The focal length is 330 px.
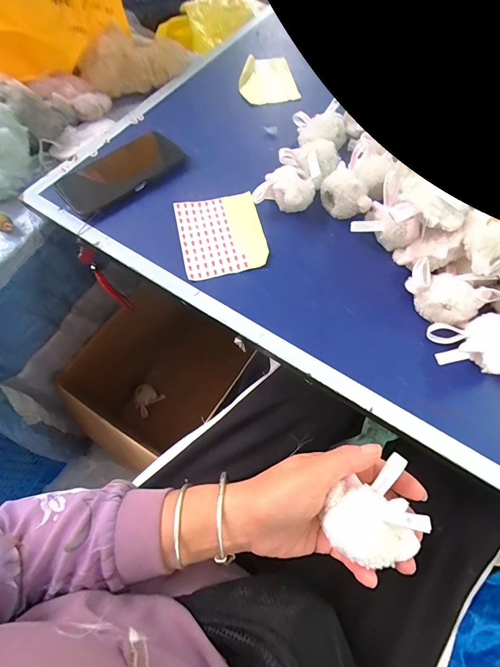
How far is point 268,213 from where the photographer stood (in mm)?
420

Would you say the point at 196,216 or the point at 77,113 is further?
the point at 77,113

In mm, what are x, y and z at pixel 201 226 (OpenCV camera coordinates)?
(-60, -134, 418)

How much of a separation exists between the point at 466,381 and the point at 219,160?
0.390 m

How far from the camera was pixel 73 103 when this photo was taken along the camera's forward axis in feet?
1.701

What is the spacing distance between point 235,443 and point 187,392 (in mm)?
513

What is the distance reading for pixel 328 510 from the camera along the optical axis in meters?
0.252

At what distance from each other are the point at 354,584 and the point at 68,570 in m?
0.273

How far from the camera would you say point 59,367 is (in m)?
0.614

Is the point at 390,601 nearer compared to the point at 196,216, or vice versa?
the point at 390,601

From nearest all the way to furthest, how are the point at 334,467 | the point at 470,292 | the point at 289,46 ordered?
1. the point at 334,467
2. the point at 470,292
3. the point at 289,46

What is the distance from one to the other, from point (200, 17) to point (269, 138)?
1.875ft

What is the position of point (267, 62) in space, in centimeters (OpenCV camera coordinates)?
(2.9, -45.1, 55.7)

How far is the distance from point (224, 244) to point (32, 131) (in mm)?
351

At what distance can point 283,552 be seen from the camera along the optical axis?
26.5cm

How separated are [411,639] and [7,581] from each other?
0.359 metres

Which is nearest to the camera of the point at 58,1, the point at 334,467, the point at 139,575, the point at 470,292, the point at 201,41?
the point at 334,467

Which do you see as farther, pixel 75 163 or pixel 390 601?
pixel 75 163

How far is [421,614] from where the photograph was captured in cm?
32.5

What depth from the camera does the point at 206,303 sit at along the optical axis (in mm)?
369

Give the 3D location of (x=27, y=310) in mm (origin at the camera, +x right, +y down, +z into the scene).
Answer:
(-329, -34, 494)

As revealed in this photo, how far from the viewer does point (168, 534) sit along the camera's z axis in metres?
0.266

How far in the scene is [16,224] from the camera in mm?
456
